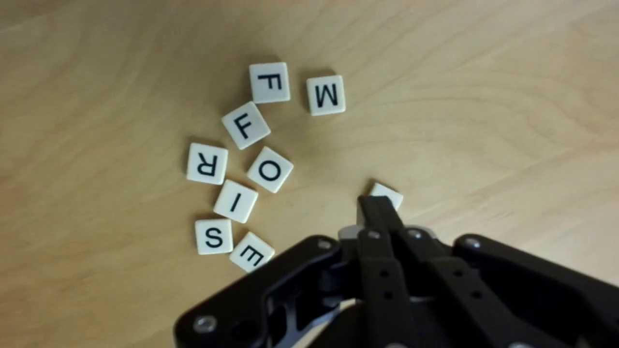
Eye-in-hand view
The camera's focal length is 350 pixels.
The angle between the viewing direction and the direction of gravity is 14°.
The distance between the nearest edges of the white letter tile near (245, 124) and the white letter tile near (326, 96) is 23 mm.
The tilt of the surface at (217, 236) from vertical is 90°.
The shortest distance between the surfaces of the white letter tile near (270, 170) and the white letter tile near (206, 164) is 12 mm.
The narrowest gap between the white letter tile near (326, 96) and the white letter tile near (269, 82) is 9 mm.
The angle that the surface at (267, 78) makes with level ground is 2°.
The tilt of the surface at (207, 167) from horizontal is 0°.
